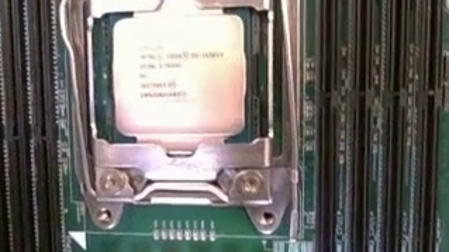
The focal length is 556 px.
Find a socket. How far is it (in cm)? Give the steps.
Pixel: (274, 31)
Edge pixels: (69, 71), (301, 71)
Size in the image = 301 − 69 = 232 px
Real size ≈ 7.7 cm
Depth = focal length × real size ÷ size in the image = 556 × 7.7 ÷ 232 = 18.5 cm
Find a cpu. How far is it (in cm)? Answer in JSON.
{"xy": [179, 73], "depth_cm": 17.6}
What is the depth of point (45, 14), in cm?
18.4
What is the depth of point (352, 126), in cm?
17.4
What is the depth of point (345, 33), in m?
0.17
